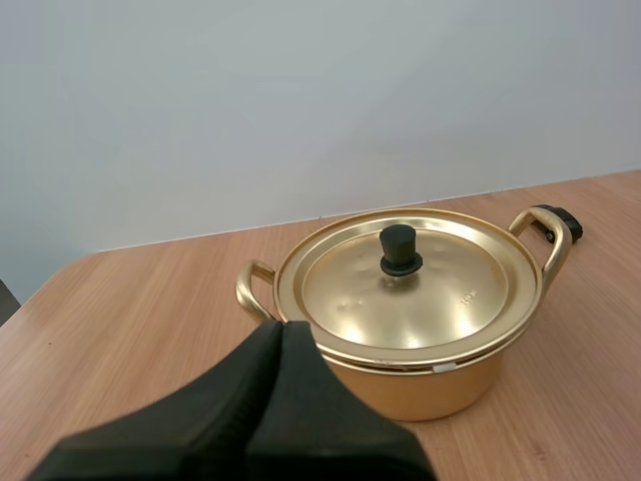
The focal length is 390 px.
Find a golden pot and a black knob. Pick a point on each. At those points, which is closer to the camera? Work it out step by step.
Golden pot: at (421, 385), depth ≈ 20.0 cm
Black knob: at (400, 252), depth ≈ 24.3 cm
Depths: 20.0 < 24.3
Closer: golden pot
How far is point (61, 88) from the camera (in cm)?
40.9
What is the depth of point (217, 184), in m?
0.476
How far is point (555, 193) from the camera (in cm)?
46.5
